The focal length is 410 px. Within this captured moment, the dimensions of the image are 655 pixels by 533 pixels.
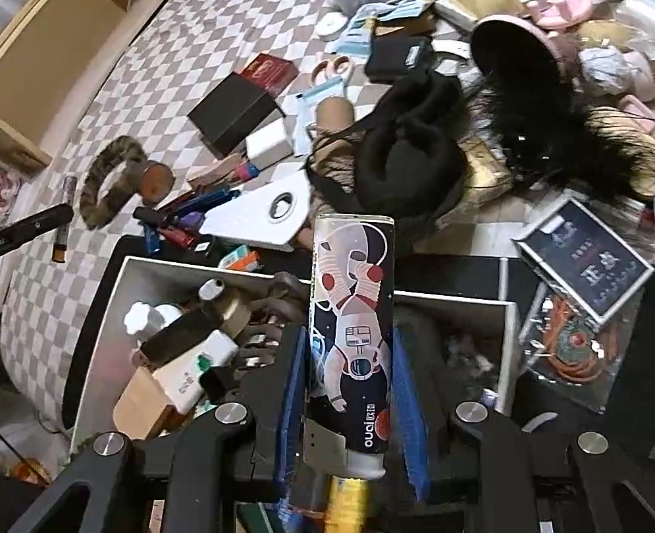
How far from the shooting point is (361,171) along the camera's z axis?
1.029 feet

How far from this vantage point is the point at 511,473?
0.060 meters

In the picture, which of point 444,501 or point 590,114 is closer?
point 444,501

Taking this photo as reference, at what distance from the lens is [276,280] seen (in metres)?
0.224

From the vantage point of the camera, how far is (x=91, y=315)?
1.590ft

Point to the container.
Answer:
(504, 340)

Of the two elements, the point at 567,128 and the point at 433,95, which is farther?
the point at 433,95

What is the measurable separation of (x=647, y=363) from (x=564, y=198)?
0.137 metres

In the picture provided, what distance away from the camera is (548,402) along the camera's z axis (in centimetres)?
23.1

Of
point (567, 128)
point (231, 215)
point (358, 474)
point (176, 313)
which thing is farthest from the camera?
point (231, 215)

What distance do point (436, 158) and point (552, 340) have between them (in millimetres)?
156

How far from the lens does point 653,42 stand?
0.241m

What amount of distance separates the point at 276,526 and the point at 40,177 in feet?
2.878

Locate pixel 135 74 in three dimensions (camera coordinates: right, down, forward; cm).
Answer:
(-42.8, -40.7, 74.6)

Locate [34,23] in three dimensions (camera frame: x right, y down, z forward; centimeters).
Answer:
(-83.0, -63.8, 74.9)

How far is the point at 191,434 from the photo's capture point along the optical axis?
74 millimetres

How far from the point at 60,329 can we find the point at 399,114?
21.45 inches

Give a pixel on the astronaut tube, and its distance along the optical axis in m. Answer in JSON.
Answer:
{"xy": [353, 340], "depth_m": 0.109}

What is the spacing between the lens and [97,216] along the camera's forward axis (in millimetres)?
549
